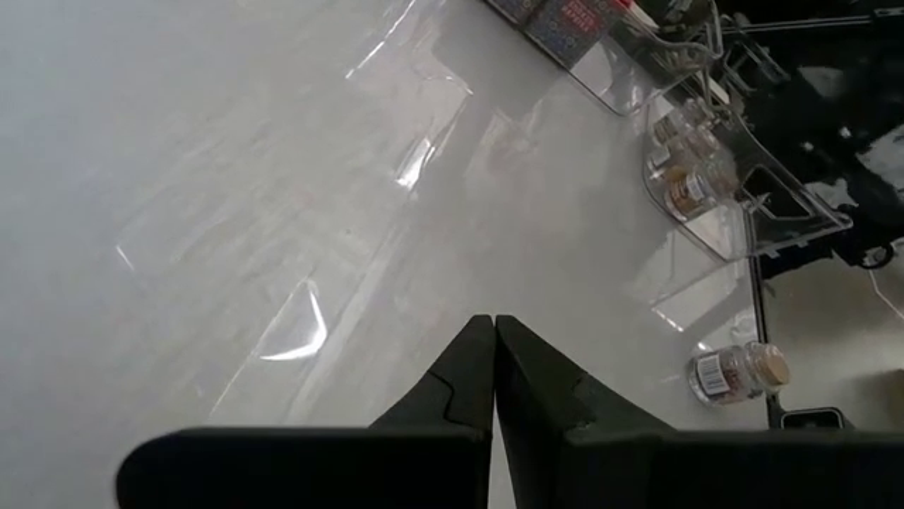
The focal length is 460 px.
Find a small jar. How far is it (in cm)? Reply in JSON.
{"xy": [736, 373], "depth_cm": 33.8}
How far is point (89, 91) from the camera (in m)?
0.215
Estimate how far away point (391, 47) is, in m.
0.344
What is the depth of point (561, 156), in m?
0.404
